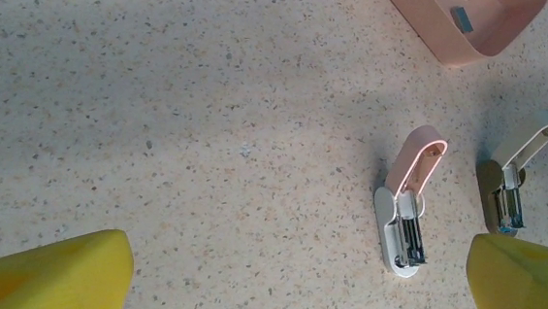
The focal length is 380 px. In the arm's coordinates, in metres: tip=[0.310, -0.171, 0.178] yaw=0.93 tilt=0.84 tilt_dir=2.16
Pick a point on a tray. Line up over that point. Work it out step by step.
Tray: pixel (497, 38)
Spot straight below the gripper: (207, 239)
Gap right in the image ≈ 0.249 m
Gap up in the image ≈ 0.180 m
Image right, in the arm's axes = (cos(yaw), sin(yaw)) = (cos(0.93), sin(0.93)) = (0.598, 0.802)
Image up, in the arm's axes = (-sin(yaw), cos(yaw)) = (-0.802, 0.598)
Move = gap right × image right + gap up × image up = 0.249 × (0.598, 0.802) + 0.180 × (-0.802, 0.598) = (0.005, 0.307) m
Target = tip + move = (0.310, -0.171) + (0.005, 0.307) = (0.315, 0.136) m
Length of the move = √(0.005² + 0.307²) = 0.307 m
Lined up to begin with (within 0.02 m)? 0.307 ≥ 0.02, so no
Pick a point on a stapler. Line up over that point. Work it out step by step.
Stapler: pixel (409, 198)
Spot straight below the gripper: (207, 239)
Gap right in the image ≈ 0.139 m
Gap up in the image ≈ 0.029 m
Image right, in the arm's axes = (cos(yaw), sin(yaw)) = (cos(0.93), sin(0.93)) = (0.598, 0.802)
Image up, in the arm's axes = (-sin(yaw), cos(yaw)) = (-0.802, 0.598)
Move = gap right × image right + gap up × image up = 0.139 × (0.598, 0.802) + 0.029 × (-0.802, 0.598) = (0.060, 0.129) m
Target = tip + move = (0.310, -0.171) + (0.060, 0.129) = (0.370, -0.042) m
Length of the move = √(0.060² + 0.129²) = 0.142 m
Lined up to begin with (within 0.02 m)? 0.142 ≥ 0.02, so no
